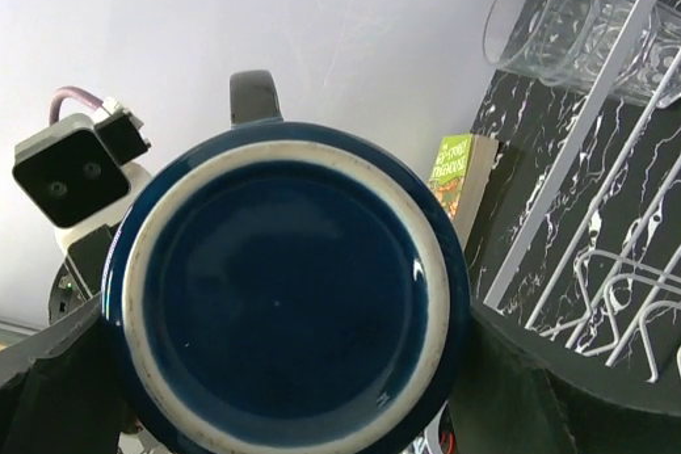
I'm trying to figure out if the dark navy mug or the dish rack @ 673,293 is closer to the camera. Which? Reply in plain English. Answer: It's the dark navy mug.
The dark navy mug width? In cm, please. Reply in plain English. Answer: 7.7 centimetres, roughly.
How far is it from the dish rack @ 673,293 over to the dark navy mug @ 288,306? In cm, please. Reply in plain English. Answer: They're about 34.4 centimetres apart.
